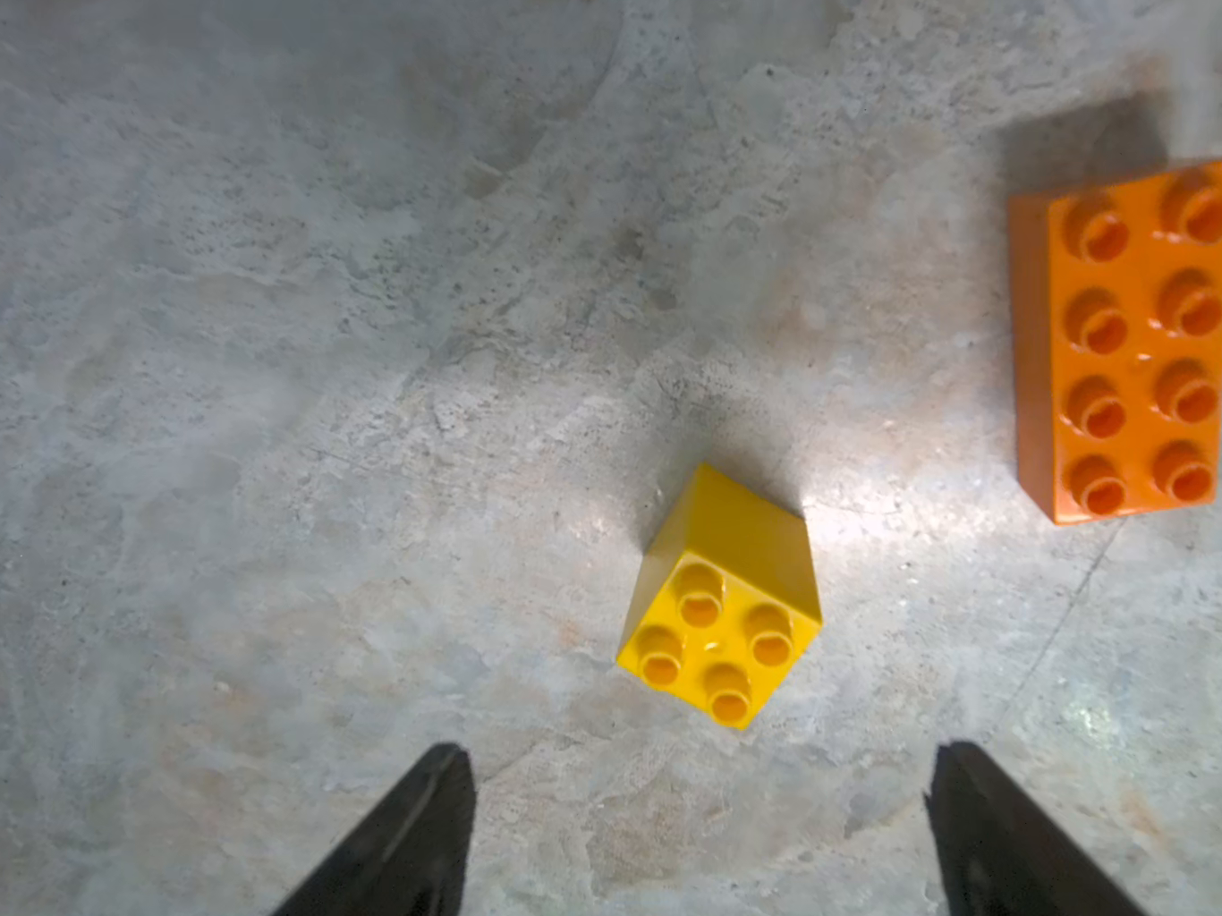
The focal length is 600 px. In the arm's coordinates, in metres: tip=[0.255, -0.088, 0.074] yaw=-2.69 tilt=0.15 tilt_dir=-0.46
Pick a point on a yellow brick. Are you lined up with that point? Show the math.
Yellow brick: pixel (720, 630)
Spot straight below the gripper: (715, 642)
Gap right in the picture ≈ 0.000 m
Gap up in the picture ≈ 0.003 m
Picture right, in the arm's axes = (cos(yaw), sin(yaw)) = (cos(-2.69), sin(-2.69)) = (-0.900, -0.436)
Picture up, in the arm's axes = (-sin(yaw), cos(yaw)) = (0.436, -0.900)
Move = gap right * picture right + gap up * picture up = 0.000 * (-0.900, -0.436) + 0.003 * (0.436, -0.900) = (0.001, -0.003) m
Target = tip + move = (0.255, -0.088) + (0.001, -0.003) = (0.256, -0.091) m
Distance to move = sqrt(0.001^2 + (-0.003)^2) = 0.003 m
Lined up (within 0.02 m)? 0.003 < 0.02, so yes
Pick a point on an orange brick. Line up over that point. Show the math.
Orange brick: pixel (1119, 253)
Spot straight below the gripper: (715, 642)
Gap right in the picture ≈ 0.070 m
Gap up in the picture ≈ 0.069 m
Picture right, in the arm's axes = (cos(yaw), sin(yaw)) = (cos(-2.69), sin(-2.69)) = (-0.900, -0.436)
Picture up, in the arm's axes = (-sin(yaw), cos(yaw)) = (0.436, -0.900)
Move = gap right * picture right + gap up * picture up = 0.070 * (-0.900, -0.436) + 0.069 * (0.436, -0.900) = (-0.033, -0.093) m
Target = tip + move = (0.255, -0.088) + (-0.033, -0.093) = (0.222, -0.181) m
Distance to move = sqrt((-0.033)^2 + (-0.093)^2) = 0.099 m
Lined up before moving (within 0.02 m)? 0.099 >= 0.02, so no
